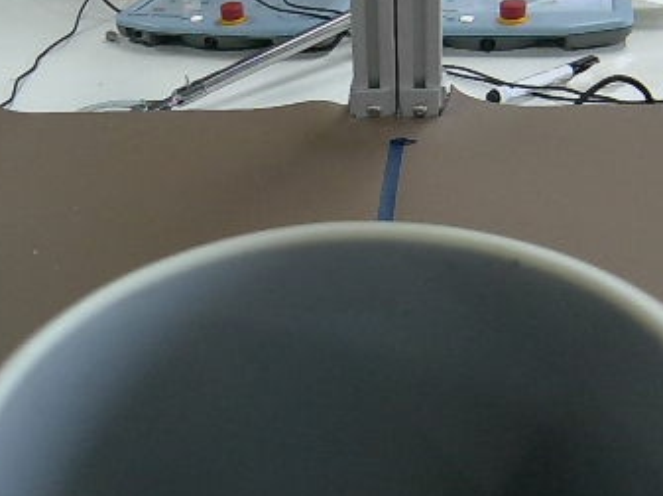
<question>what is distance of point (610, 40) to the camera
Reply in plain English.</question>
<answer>I'd say 99.1 centimetres.</answer>
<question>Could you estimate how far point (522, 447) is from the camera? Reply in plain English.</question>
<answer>About 14.6 centimetres from the camera.</answer>
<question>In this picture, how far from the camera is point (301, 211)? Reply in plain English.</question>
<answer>57.2 centimetres, roughly.</answer>
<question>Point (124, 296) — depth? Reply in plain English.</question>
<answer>13.1 centimetres.</answer>
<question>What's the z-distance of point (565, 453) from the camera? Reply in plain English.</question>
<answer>Around 14.1 centimetres.</answer>
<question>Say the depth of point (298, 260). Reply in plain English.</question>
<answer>That's 13.9 centimetres.</answer>
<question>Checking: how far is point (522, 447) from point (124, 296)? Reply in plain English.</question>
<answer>About 6.6 centimetres.</answer>
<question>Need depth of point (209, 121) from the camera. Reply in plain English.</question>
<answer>It's 69.0 centimetres away.</answer>
